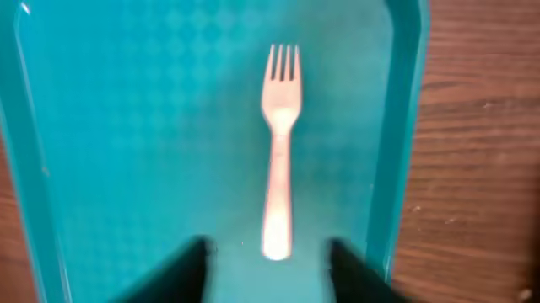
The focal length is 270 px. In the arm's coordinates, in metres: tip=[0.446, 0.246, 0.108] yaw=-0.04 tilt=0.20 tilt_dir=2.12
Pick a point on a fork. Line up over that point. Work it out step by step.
Fork: pixel (278, 151)
Spot straight below the gripper: (284, 164)
Error right in the picture ≈ -0.003 m
Error up in the picture ≈ 0.010 m
Picture right, in the arm's axes = (cos(yaw), sin(yaw)) = (cos(-0.04), sin(-0.04)) = (0.999, -0.040)
Picture up, in the arm's axes = (-sin(yaw), cos(yaw)) = (0.040, 0.999)
Move = error right × picture right + error up × picture up = -0.003 × (0.999, -0.040) + 0.010 × (0.040, 0.999) = (-0.003, 0.010) m
Target = tip + move = (0.446, 0.246) + (-0.003, 0.010) = (0.443, 0.256) m
Length of the move = √((-0.003)² + 0.010²) = 0.010 m
Lined up before the move (within 0.02 m)? 0.010 < 0.02, so yes
